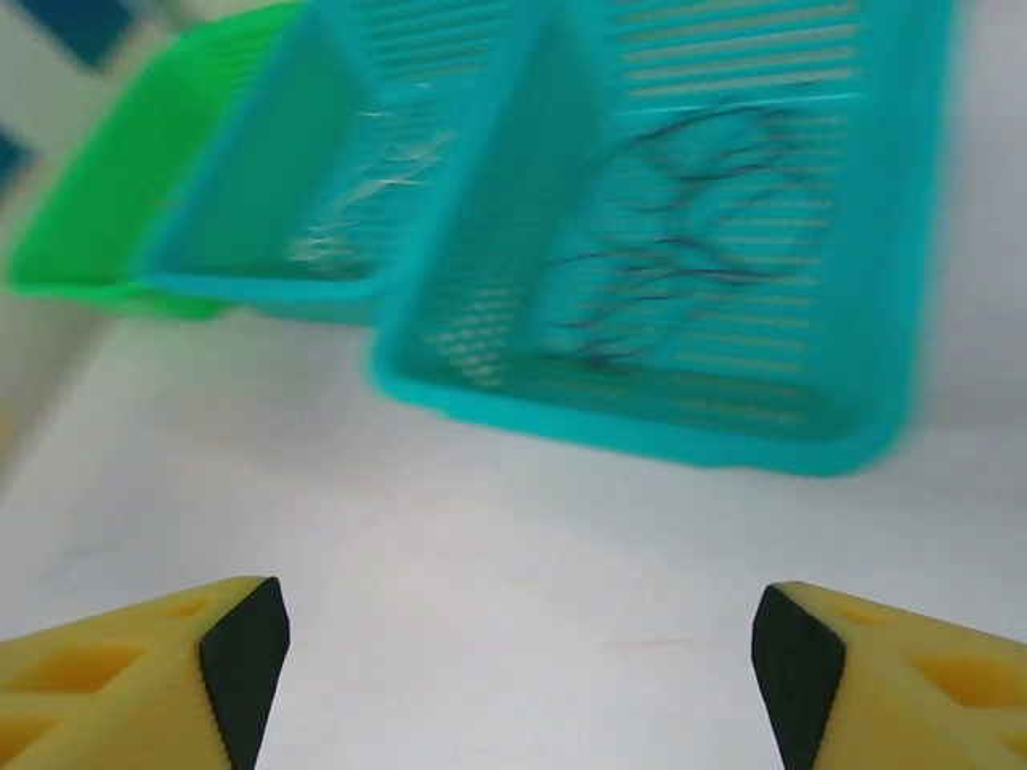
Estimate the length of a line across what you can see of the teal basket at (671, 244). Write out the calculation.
Physical span ~ 25.8 cm
Edge pixels: (440, 192), (930, 243)
Span in the image = sqrt((930 - 440)**2 + (243 - 192)**2) = 493 px
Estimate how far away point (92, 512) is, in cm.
53.7
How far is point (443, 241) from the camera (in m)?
0.378
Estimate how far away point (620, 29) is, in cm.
45.7
